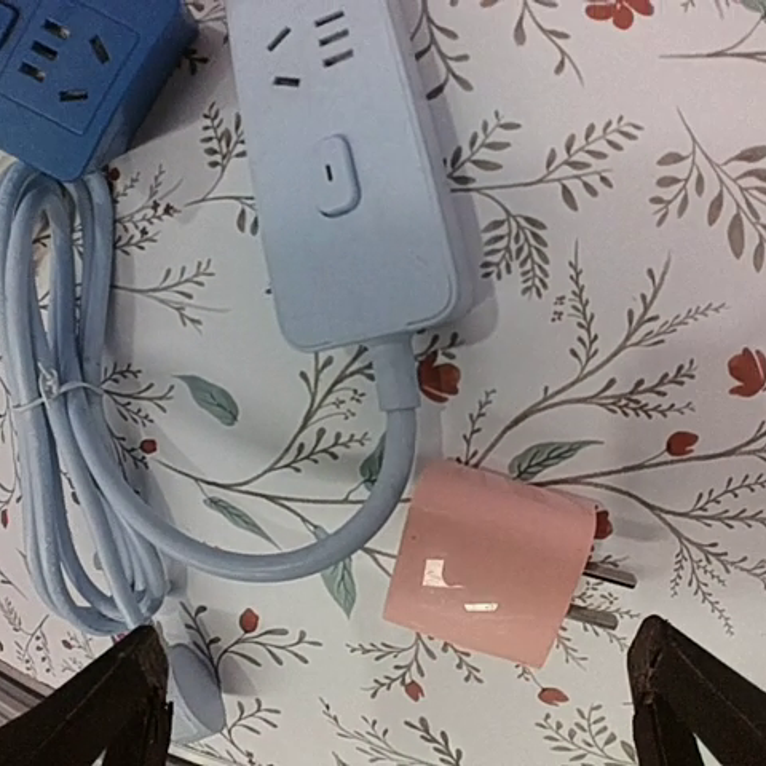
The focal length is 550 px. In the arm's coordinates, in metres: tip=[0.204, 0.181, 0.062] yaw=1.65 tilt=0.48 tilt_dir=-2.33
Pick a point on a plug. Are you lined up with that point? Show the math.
Plug: at (369, 264)
Going straight down, the gripper lands at: (437, 595)
Offset right in the image ≈ -0.013 m
Offset up in the image ≈ 0.075 m
Image right, in the arm's axes = (cos(yaw), sin(yaw)) = (cos(1.65), sin(1.65)) = (-0.079, 0.997)
Image up, in the arm's axes = (-sin(yaw), cos(yaw)) = (-0.997, -0.079)
Move = offset right * image right + offset up * image up = -0.013 * (-0.079, 0.997) + 0.075 * (-0.997, -0.079) = (-0.074, -0.019) m
Target = tip + move = (0.204, 0.181) + (-0.074, -0.019) = (0.130, 0.162) m
Length of the move = sqrt((-0.074)^2 + (-0.019)^2) = 0.076 m
Lined up (within 0.02 m)? 0.076 >= 0.02, so no
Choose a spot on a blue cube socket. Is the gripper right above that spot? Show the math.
Blue cube socket: at (55, 80)
Going straight down, the gripper lands at: (437, 595)
Offset right in the image ≈ -0.088 m
Offset up in the image ≈ 0.129 m
Image right, in the arm's axes = (cos(yaw), sin(yaw)) = (cos(1.65), sin(1.65)) = (-0.079, 0.997)
Image up, in the arm's axes = (-sin(yaw), cos(yaw)) = (-0.997, -0.079)
Move = offset right * image right + offset up * image up = -0.088 * (-0.079, 0.997) + 0.129 * (-0.997, -0.079) = (-0.122, -0.098) m
Target = tip + move = (0.204, 0.181) + (-0.122, -0.098) = (0.082, 0.083) m
Length of the move = sqrt((-0.122)^2 + (-0.098)^2) = 0.156 m
Lined up (within 0.02 m)? 0.156 >= 0.02, so no
